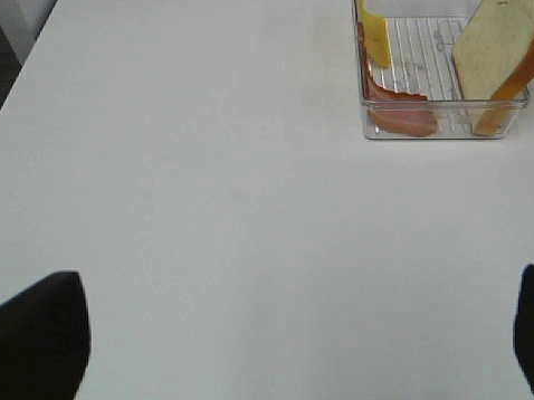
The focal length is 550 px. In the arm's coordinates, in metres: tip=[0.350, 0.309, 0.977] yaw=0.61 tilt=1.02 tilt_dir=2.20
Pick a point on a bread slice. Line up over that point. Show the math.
Bread slice: pixel (503, 46)
Going straight down, the gripper lands: below the image
Error right in the image: about 0.161 m
Error up in the image: about 0.298 m
Image right, in the arm's axes = (cos(yaw), sin(yaw)) = (cos(0.61), sin(0.61)) = (0.820, 0.573)
Image up, in the arm's axes = (-sin(yaw), cos(yaw)) = (-0.573, 0.820)
Move = error right * image right + error up * image up = 0.161 * (0.820, 0.573) + 0.298 * (-0.573, 0.820) = (-0.039, 0.337) m
Goal = tip + move = (0.350, 0.309) + (-0.039, 0.337) = (0.311, 0.646) m
Length of the move = sqrt((-0.039)^2 + 0.337^2) = 0.339 m
Lined up to begin with (within 0.02 m)? 0.339 >= 0.02, so no
